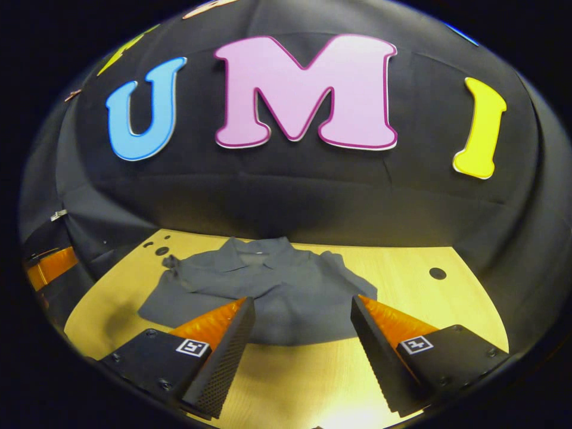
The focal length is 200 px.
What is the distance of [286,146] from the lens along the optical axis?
0.356 metres

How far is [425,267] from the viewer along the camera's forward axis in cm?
39.3

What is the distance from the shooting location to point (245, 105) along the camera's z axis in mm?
303

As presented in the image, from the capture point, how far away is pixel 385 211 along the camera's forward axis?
0.426 meters

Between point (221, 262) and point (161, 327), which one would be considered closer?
point (161, 327)

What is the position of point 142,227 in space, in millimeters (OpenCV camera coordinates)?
(-621, 56, 649)

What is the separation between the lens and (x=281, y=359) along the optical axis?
21.9 cm

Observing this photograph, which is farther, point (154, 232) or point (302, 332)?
point (154, 232)

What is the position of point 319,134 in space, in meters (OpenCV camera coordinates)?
(0.061, -0.171, 0.327)

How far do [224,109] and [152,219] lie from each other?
0.574 m

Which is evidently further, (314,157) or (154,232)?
(154,232)

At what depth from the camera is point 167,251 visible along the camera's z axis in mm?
551

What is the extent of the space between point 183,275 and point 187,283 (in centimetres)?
3.5

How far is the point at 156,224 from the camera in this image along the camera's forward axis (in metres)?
0.643

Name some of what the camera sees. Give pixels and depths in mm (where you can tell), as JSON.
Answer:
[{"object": "grey collared shirt", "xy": [267, 286], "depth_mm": 394}, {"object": "table", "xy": [297, 382]}]

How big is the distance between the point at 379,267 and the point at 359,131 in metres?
0.370

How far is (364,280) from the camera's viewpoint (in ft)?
1.246

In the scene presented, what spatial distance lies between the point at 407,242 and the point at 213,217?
1.950 feet
